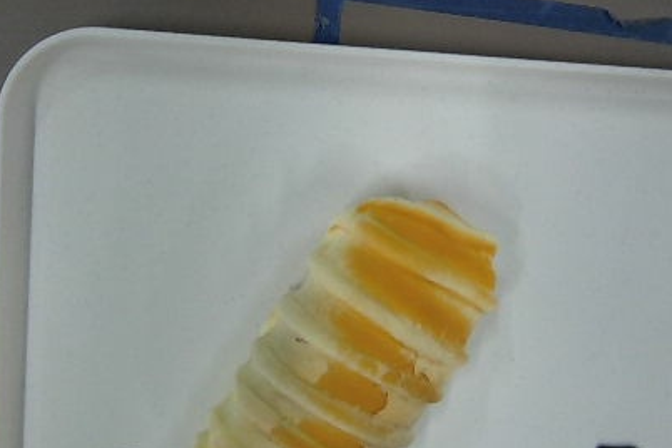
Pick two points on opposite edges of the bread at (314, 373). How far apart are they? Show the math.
Actual span ≈ 6.4 cm
Edges: (259, 338), (412, 437)
Span in pixels = sqrt((412 - 259)^2 + (437 - 338)^2) = 182 px
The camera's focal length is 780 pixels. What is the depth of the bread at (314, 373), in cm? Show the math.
Depth = focal length * actual span / span in pixels = 780 * 6.4 / 182 = 27.4 cm
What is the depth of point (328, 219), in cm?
29.6
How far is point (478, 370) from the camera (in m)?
0.30
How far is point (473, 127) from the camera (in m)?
0.29
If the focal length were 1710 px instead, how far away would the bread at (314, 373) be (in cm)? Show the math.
Depth = focal length * actual span / span in pixels = 1710 * 6.4 / 182 = 60.1 cm
